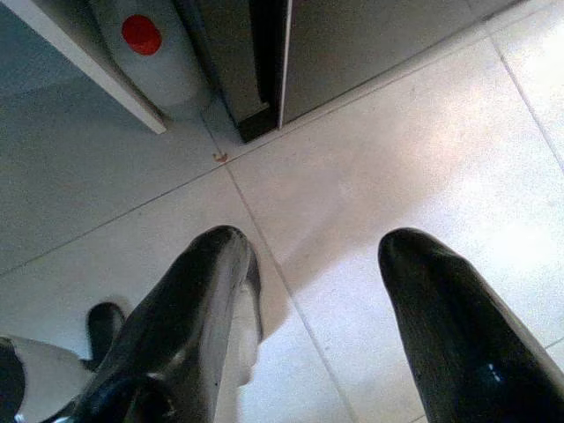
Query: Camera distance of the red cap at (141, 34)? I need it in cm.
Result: 43.8 centimetres
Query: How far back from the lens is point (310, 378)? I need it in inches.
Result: 25.4 inches
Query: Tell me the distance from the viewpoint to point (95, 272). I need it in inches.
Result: 25.0 inches
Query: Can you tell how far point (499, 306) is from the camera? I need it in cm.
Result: 6.5 centimetres
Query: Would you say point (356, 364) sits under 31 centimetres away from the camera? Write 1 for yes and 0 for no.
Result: 0
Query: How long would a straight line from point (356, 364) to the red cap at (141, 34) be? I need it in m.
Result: 0.622 metres
